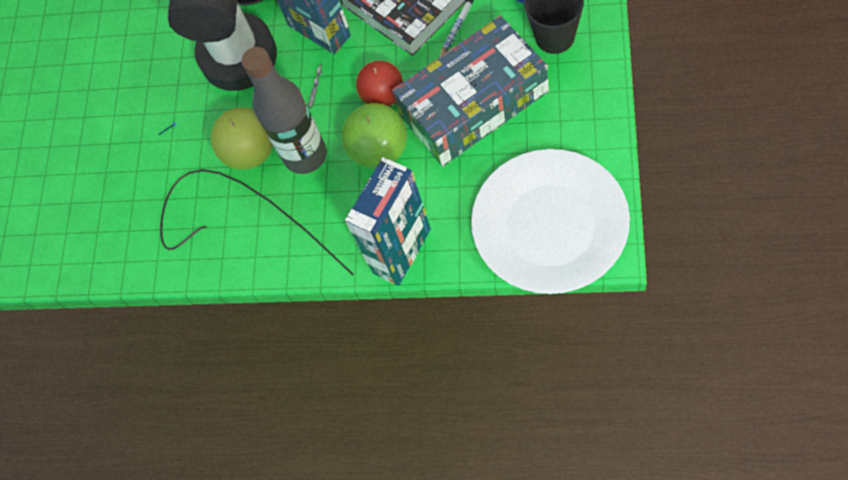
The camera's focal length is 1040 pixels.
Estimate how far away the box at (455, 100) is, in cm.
128.6
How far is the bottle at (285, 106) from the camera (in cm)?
121.0
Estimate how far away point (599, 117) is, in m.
1.323
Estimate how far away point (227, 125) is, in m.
1.305
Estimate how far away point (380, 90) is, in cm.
132.3
